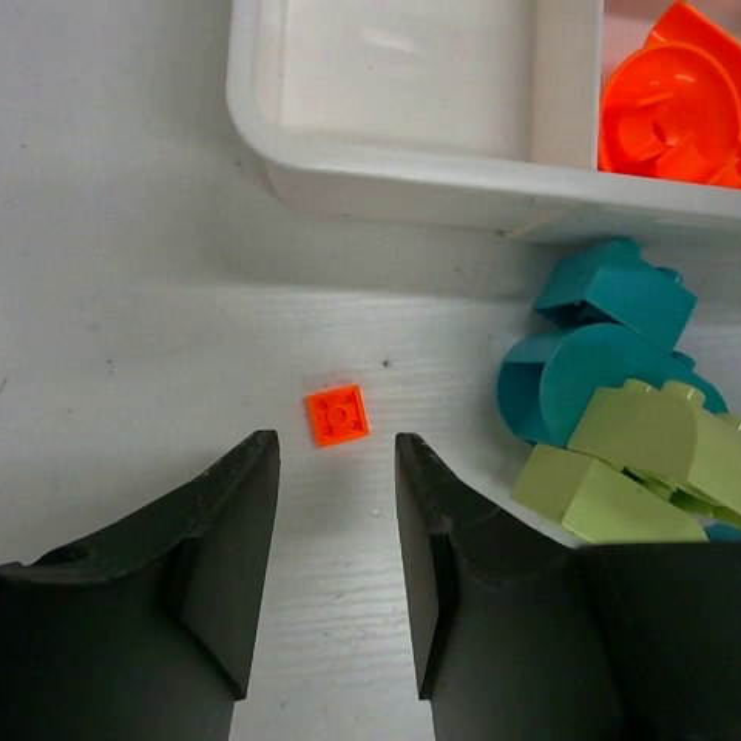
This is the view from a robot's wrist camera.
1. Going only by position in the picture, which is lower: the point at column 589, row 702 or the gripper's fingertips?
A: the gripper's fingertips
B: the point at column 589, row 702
B
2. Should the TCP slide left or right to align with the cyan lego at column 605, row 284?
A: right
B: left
A
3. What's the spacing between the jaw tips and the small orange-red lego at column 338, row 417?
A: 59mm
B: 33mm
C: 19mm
B
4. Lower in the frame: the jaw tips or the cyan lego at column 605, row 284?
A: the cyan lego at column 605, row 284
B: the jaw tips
B
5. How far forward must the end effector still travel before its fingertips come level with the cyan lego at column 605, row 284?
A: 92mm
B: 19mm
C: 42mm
C
